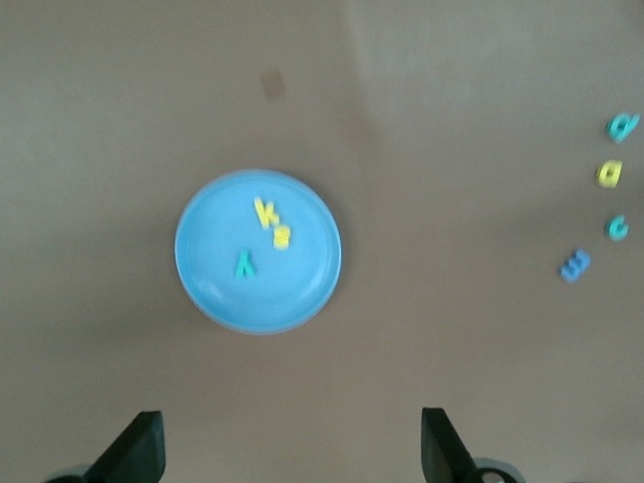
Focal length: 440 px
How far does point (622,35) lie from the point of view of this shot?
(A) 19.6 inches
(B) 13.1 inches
A
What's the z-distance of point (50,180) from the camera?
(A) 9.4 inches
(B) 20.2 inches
B
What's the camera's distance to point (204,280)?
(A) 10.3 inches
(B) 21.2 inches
B
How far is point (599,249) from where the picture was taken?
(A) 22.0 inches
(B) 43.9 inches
A
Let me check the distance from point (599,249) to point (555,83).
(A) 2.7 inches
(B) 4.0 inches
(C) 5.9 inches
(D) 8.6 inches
D
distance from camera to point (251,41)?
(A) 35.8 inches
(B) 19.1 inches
B
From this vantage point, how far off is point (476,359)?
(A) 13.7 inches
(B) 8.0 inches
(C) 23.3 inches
C
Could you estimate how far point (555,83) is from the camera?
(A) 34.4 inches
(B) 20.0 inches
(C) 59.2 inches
B
